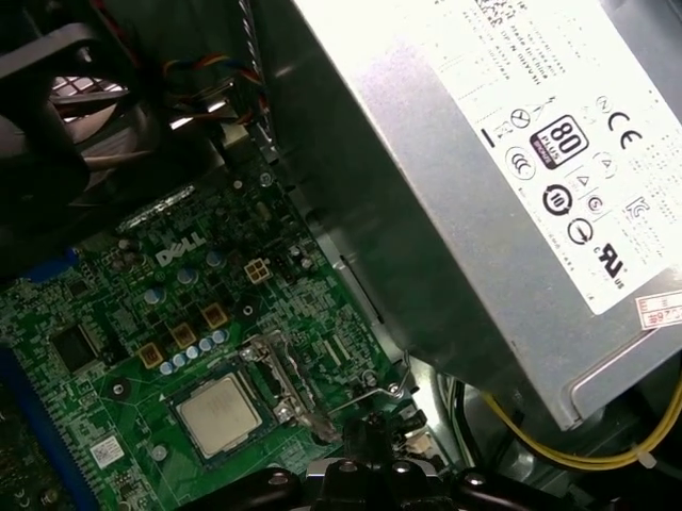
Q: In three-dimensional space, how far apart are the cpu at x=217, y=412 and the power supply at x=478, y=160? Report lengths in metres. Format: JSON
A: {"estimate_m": 0.179}
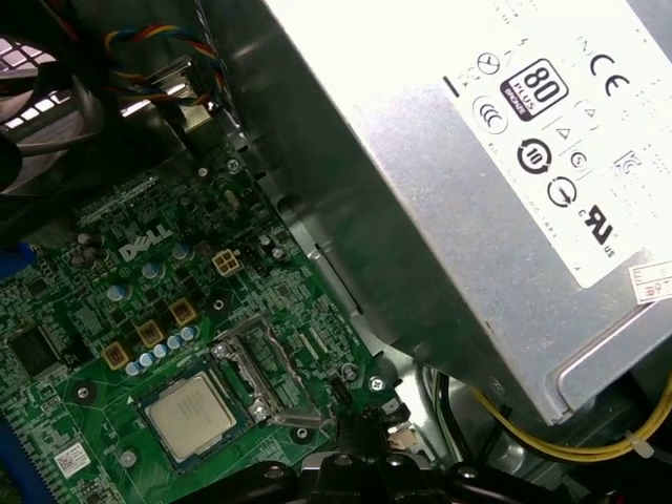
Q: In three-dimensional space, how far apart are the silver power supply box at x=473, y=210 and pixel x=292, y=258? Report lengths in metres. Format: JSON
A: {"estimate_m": 0.145}
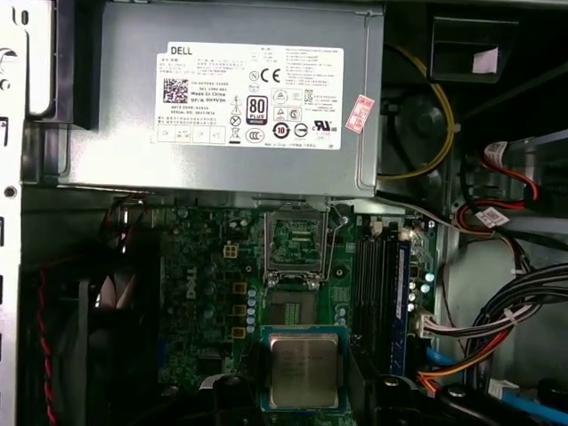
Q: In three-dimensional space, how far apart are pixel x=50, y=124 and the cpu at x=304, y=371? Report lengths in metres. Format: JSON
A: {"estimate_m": 0.145}
